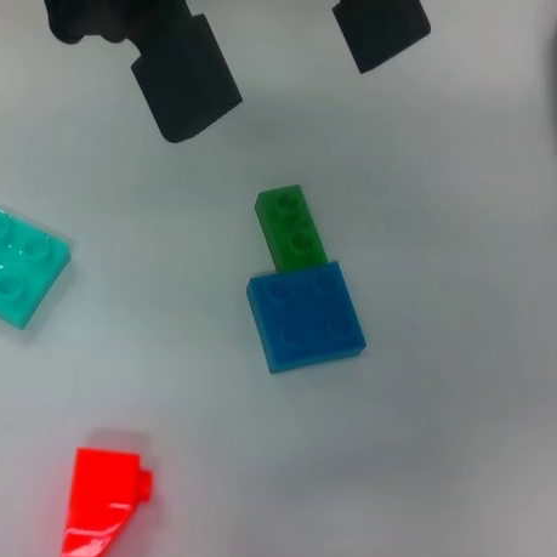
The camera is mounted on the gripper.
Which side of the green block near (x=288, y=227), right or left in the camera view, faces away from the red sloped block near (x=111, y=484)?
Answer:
right
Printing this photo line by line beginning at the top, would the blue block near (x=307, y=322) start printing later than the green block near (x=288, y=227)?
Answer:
yes
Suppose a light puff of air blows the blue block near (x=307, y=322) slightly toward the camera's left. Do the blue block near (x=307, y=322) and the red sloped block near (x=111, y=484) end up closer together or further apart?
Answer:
closer together
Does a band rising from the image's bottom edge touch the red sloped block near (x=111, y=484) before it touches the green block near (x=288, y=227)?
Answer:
yes
